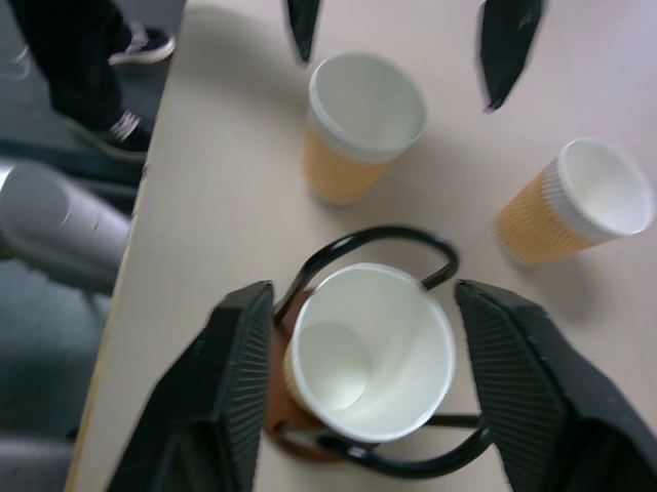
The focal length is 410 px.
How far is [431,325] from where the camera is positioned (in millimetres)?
194

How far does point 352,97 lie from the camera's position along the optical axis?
267mm

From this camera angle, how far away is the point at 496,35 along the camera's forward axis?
0.17 m

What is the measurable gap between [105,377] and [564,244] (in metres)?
0.31

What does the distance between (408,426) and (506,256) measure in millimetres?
205

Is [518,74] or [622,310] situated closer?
[518,74]

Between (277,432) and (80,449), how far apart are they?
0.347 ft

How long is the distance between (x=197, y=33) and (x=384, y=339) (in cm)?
29.1

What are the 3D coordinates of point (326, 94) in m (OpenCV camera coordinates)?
(0.002, -0.097, 0.255)

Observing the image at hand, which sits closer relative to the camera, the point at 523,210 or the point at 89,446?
the point at 89,446

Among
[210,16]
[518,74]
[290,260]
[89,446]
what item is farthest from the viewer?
[210,16]

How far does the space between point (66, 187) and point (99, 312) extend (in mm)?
657

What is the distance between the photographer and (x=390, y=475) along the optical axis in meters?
0.13

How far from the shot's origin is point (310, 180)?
289 millimetres

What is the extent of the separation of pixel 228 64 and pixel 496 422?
0.33 metres

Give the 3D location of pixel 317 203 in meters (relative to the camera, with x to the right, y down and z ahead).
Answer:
(-0.005, -0.032, 0.301)

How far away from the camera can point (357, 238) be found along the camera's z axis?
0.16 metres

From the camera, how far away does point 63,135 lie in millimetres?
1109

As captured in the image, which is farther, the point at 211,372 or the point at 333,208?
the point at 333,208

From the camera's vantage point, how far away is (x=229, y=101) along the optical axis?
1.039 ft

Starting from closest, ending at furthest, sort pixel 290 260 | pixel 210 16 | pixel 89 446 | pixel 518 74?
pixel 518 74
pixel 89 446
pixel 290 260
pixel 210 16

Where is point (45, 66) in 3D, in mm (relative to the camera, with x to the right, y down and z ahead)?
(-607, -396, 869)

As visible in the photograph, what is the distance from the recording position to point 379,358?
24.2 cm
